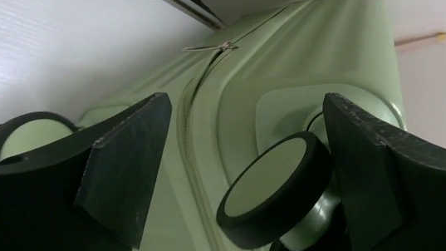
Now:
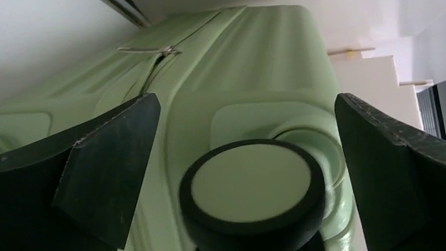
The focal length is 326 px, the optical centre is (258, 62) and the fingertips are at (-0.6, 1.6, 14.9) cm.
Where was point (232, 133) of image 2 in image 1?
[275, 115]
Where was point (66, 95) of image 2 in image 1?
[145, 90]
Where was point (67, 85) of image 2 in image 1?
[148, 81]
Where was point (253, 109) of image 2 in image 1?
[296, 92]
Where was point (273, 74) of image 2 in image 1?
[321, 59]
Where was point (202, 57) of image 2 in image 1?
[257, 49]
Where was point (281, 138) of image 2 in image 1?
[317, 120]
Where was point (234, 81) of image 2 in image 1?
[282, 68]
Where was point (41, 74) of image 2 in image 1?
[131, 75]
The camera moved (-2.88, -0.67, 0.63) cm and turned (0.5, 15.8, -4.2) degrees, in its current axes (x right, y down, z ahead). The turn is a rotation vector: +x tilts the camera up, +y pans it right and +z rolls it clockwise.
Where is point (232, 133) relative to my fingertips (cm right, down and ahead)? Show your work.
In image 1: (275, 115)
Lens distortion: small
Without the rotation = (275, 115) rotated by (-0.5, -15.8, 4.2) degrees = (180, 117)
Disparity in x = 180 − 232 = -52 px
Pixels from centre = 180 − 258 = -78 px
Depth = (focal length × move right − pixels from centre × move ahead) ÷ disparity = (326 × (-2.88) − (-78) × 0.63) ÷ (-52) = (-938.88 − (-49.14)) ÷ (-52) = -889.74 ÷ (-52) = 17.1 cm
Right of the camera = (x − centre x) × depth ÷ focal length = (232 − 258) × 17.1 ÷ 326 = -1.4 cm
Down from the camera = (y − centre y) × depth ÷ focal length = (133 − 62) × 17.1 ÷ 326 = 3.7 cm
From the fingertips = (right, down, depth) − fingertips = (-1.4, 3.7, 17.1) − (-0.6, 1.6, 14.9) = (-0.8, 2.1, 2.2) cm
Between the fingers? no
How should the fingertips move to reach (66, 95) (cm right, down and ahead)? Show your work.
In image 1: (145, 90)
Lens distortion: small
Without the rotation = (145, 90) rotated by (-0.5, -15.8, 4.2) degrees = (28, 84)
Disparity in x = 28 − 66 = -38 px
Pixels from centre = 28 − 258 = -230 px
Depth = (focal length × move right − pixels from centre × move ahead) ÷ disparity = (326 × (-2.88) − (-230) × 0.63) ÷ (-38) = (-938.88 − (-144.9)) ÷ (-38) = -793.98 ÷ (-38) = 20.9 cm
Right of the camera = (x − centre x) × depth ÷ focal length = (66 − 258) × 20.9 ÷ 326 = -12.3 cm
Down from the camera = (y − centre y) × depth ÷ focal length = (95 − 62) × 20.9 ÷ 326 = 2.1 cm
From the fingertips = (right, down, depth) − fingertips = (-12.3, 2.1, 20.9) − (-0.6, 1.6, 14.9) = (-11.7, 0.5, 6.0) cm
Between the fingers? no
